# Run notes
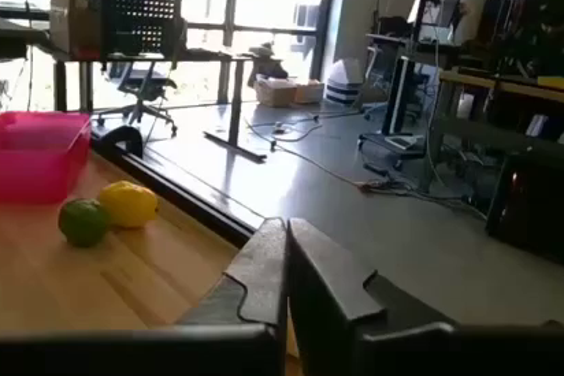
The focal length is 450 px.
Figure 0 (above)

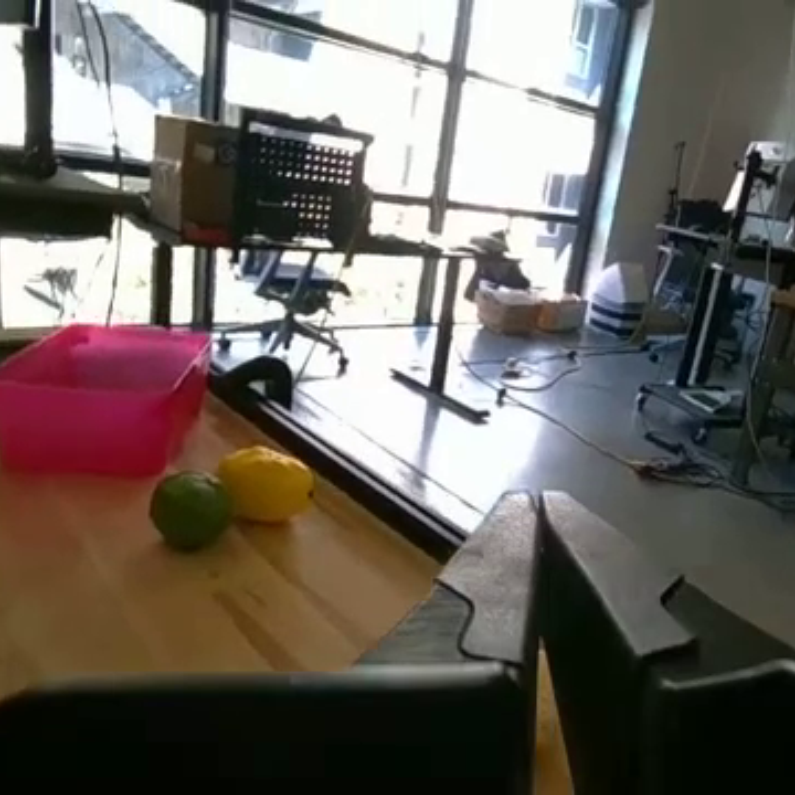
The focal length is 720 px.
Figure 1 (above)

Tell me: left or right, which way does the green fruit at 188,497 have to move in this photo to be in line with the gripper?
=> right
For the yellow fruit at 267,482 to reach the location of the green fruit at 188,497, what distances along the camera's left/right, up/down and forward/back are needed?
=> 3.8 cm to the left; 0.5 cm down; 3.6 cm back
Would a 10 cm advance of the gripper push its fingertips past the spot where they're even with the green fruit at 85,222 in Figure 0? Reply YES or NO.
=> NO
